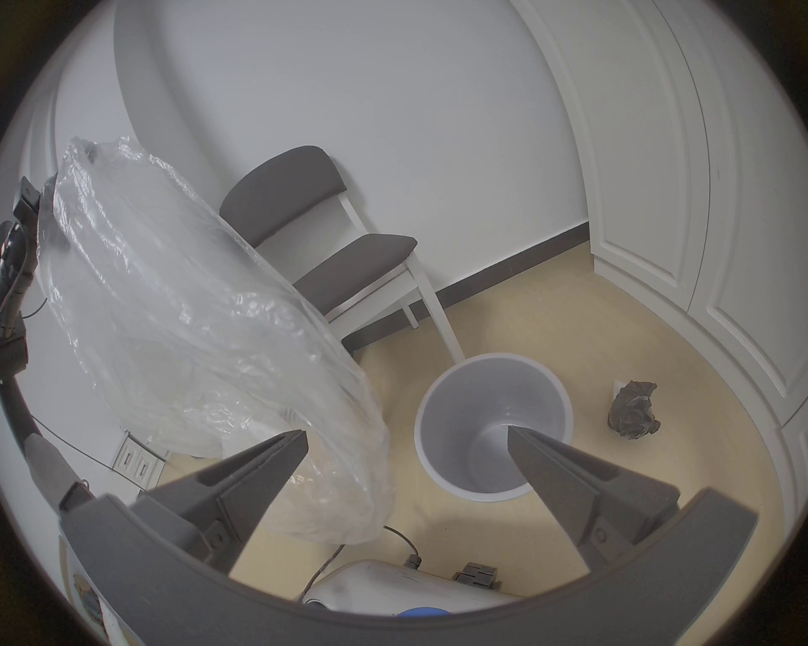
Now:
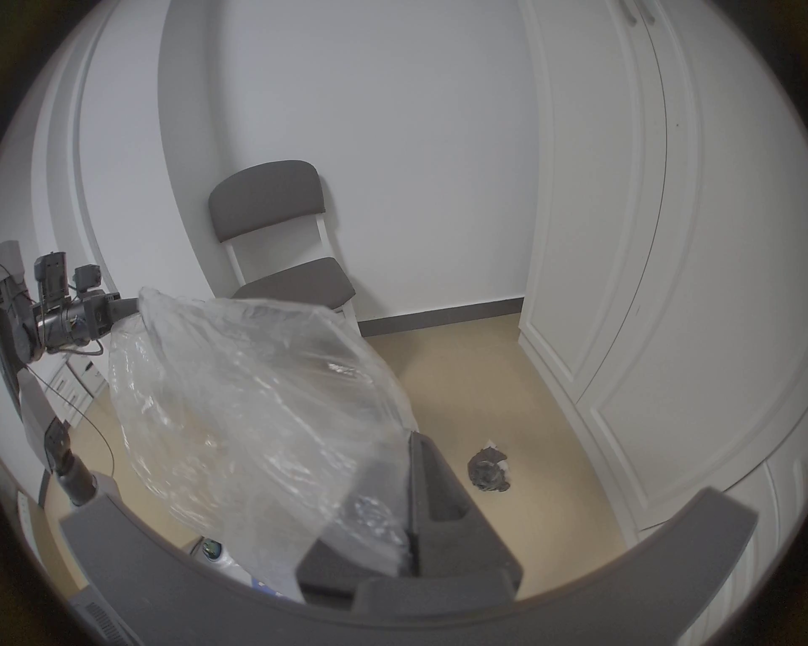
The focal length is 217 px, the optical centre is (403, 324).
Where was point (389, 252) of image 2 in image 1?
[428, 212]
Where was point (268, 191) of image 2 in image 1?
[280, 186]
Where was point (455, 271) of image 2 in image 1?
[504, 214]
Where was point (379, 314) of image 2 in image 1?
[440, 285]
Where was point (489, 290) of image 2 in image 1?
[544, 226]
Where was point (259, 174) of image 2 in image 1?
[265, 172]
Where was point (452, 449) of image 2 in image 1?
[580, 408]
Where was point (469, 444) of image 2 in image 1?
[596, 396]
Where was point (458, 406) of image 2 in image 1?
[562, 355]
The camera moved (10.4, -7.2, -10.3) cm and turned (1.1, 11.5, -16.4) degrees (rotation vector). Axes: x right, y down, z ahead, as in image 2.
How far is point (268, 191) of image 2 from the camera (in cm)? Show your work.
In image 1: (280, 186)
Lens distortion: too large to triangulate
Depth by eye ≈ 56.1 cm
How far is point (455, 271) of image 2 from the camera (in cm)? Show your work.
In image 1: (504, 214)
Lens distortion: too large to triangulate
Depth by eye ≈ 90.7 cm
